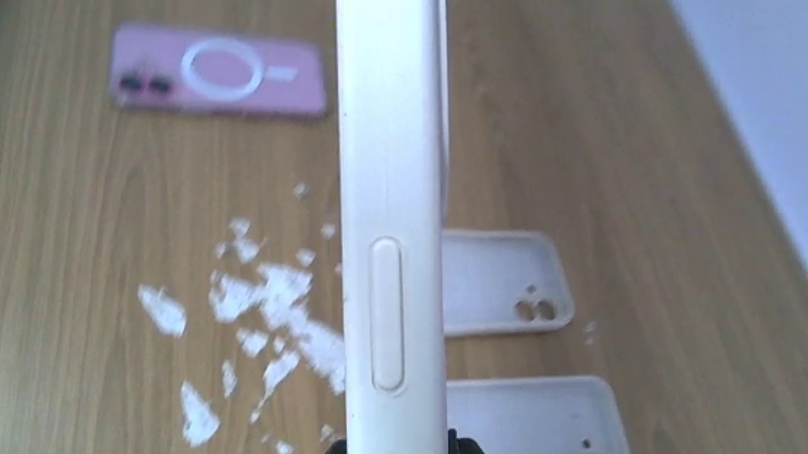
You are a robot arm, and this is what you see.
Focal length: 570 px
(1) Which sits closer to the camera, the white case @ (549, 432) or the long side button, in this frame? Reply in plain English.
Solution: The long side button, I think.
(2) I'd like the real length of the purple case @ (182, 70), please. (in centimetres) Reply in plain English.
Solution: Somewhere around 14.6 cm.
